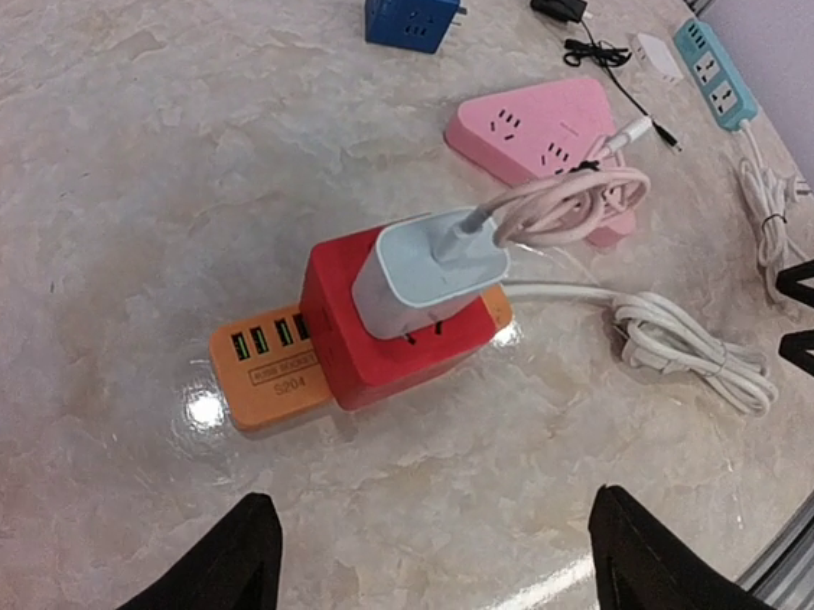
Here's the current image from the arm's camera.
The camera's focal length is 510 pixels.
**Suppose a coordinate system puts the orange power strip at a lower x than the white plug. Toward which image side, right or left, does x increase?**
Right.

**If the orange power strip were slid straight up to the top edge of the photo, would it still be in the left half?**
Yes.

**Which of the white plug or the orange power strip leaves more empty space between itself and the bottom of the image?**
The white plug.

